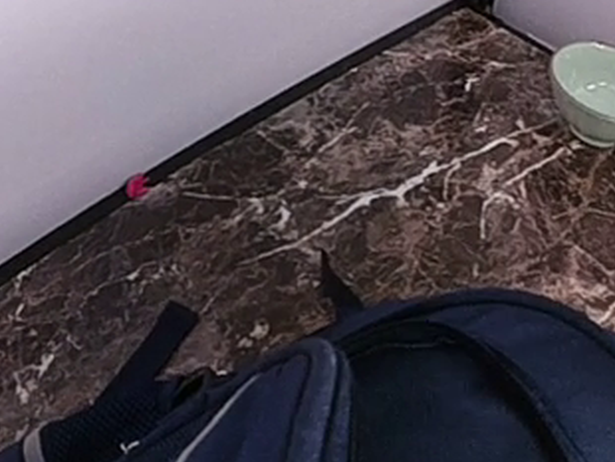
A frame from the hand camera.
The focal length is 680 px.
Q1. 100 cm — is the spot at x=133, y=157 closer than that to the camera?
A1. yes

Q2. Tell me the distance from the viewpoint to the spot at x=397, y=282. Use cm. Round it.
A2. 51 cm

Q3. If I'm looking through this camera, how far away is the spot at x=254, y=252? Use cm. Round it.
A3. 53 cm

Q4. camera to the spot at x=610, y=349 distance pls
Use cm. Round it.
A4. 21 cm

Q5. between the spot at x=467, y=10 and the spot at x=556, y=294 which is further from camera
A5. the spot at x=467, y=10

